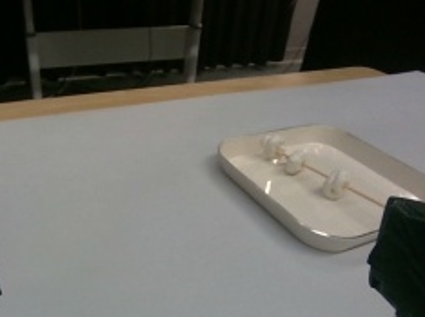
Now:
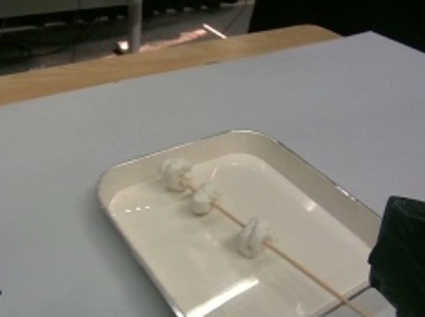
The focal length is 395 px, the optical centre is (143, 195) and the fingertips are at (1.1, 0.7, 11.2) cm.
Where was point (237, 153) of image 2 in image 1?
[315, 140]
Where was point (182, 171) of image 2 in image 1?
[278, 143]
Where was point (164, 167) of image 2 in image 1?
[265, 141]
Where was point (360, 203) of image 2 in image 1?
[418, 172]
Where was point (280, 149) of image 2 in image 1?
[351, 139]
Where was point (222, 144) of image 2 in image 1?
[305, 132]
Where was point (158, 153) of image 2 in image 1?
[257, 135]
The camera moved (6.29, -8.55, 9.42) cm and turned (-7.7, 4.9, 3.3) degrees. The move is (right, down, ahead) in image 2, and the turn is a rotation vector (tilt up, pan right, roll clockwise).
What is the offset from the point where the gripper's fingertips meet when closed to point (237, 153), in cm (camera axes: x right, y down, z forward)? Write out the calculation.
Same point in image 1: (315, 140)
Lens distortion: small
Corrected for the turn = (315, 140) rotated by (7.7, -4.9, -3.3) degrees = (276, 78)
Parallax in y = 78 - 153 = -75 px
Pixels from centre = 78 - 195 = -117 px
Depth = (focal length × move down - pixels from centre × move ahead) / parallax = (395 × (-8.55) - (-117) × 9.42) / (-75) = (-3377.25 - (-1102.14)) / (-75) = -2275.11 / (-75) = 30.3 cm
Right of the camera = (x - centre x) × depth / focal length = (237 - 143) × 30.3 / 395 = 7.2 cm
Down from the camera = (y - centre y) × depth / focal length = (153 - 195) × 30.3 / 395 = -3.2 cm
From the fingertips = (right, down, depth) - fingertips = (7.2, -3.2, 30.3) - (1.1, 0.7, 11.2) = (6.1, -3.9, 19.1) cm
If I closed now, would that point be between the fingertips? no
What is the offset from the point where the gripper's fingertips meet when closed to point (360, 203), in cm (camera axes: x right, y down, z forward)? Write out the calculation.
Same point in image 1: (418, 172)
Lens distortion: small
Corrected for the turn = (418, 172) rotated by (7.7, -4.9, -3.3) degrees = (372, 106)
Parallax in y = 106 - 203 = -97 px
Pixels from centre = 106 - 195 = -89 px
Depth = (focal length × move down - pixels from centre × move ahead) / parallax = (395 × (-8.55) - (-89) × 9.42) / (-97) = (-3377.25 - (-838.38)) / (-97) = -2538.87 / (-97) = 26.2 cm
Right of the camera = (x - centre x) × depth / focal length = (360 - 143) × 26.2 / 395 = 14.4 cm
Down from the camera = (y - centre y) × depth / focal length = (203 - 195) × 26.2 / 395 = 0.5 cm
From the fingertips = (right, down, depth) - fingertips = (14.4, 0.5, 26.2) - (1.1, 0.7, 11.2) = (13.3, -0.2, 15.0) cm
If I closed now, would that point be between the fingertips? no
